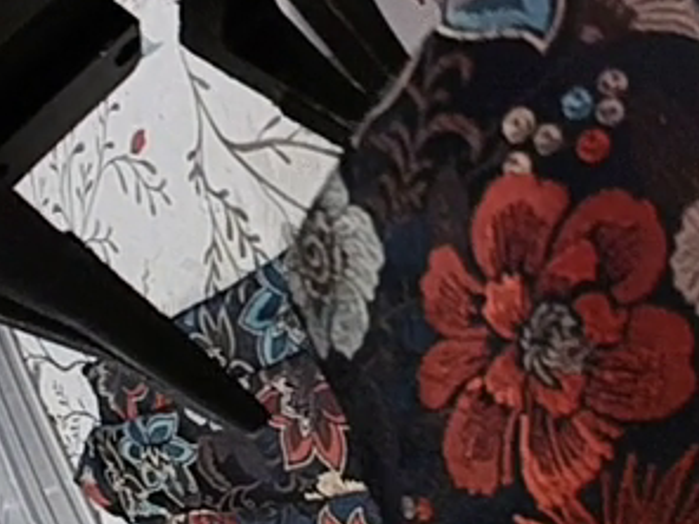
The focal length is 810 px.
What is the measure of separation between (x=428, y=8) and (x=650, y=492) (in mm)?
110

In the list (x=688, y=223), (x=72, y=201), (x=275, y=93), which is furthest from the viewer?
(x=72, y=201)

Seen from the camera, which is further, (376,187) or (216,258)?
(216,258)

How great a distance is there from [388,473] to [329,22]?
3.06 inches

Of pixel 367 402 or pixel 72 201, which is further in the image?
pixel 72 201

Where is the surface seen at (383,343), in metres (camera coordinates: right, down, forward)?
(0.004, 0.009, 0.086)

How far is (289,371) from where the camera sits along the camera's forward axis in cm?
18.1

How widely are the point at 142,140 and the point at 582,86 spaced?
19.8 cm

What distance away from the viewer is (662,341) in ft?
0.225

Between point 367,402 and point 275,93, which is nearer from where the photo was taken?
point 367,402

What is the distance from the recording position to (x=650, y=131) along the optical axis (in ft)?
0.231

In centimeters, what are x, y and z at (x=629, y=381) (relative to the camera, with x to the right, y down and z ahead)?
(2.5, 1.1, 6.9)

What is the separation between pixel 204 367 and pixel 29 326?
0.163 ft

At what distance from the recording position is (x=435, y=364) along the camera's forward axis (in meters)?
0.081

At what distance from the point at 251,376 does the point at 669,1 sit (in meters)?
0.141

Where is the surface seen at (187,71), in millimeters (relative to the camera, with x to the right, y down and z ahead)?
(-47, -55, 225)

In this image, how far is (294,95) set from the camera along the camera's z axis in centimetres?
16.3

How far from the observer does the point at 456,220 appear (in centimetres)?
7.9

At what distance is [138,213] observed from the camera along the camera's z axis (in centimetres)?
25.6

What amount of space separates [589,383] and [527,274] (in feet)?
0.038

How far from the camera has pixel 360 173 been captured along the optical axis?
0.086m

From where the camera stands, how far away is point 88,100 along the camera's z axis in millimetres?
163

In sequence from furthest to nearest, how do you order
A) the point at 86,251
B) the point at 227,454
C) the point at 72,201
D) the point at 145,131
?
the point at 72,201
the point at 145,131
the point at 227,454
the point at 86,251
